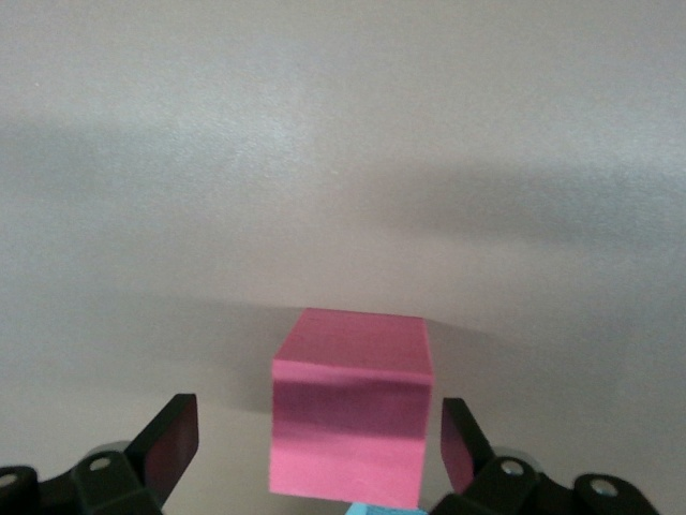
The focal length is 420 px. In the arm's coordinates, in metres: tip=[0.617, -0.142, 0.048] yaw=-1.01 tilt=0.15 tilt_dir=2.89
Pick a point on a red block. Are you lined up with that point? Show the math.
Red block: at (353, 408)
Going straight down, the gripper lands at: (320, 419)
Offset right in the image ≈ 0.013 m
Offset up in the image ≈ 0.010 m
Image right, in the arm's axes = (cos(yaw), sin(yaw)) = (cos(-1.01), sin(-1.01)) = (0.532, -0.847)
Image up, in the arm's axes = (-sin(yaw), cos(yaw)) = (0.847, 0.532)
Move = offset right × image right + offset up × image up = 0.013 × (0.532, -0.847) + 0.010 × (0.847, 0.532) = (0.015, -0.006) m
Target = tip + move = (0.617, -0.142) + (0.015, -0.006) = (0.632, -0.148) m
Distance to move = √(0.015² + (-0.006)²) = 0.016 m
Lined up (within 0.02 m)? 0.016 < 0.02, so yes
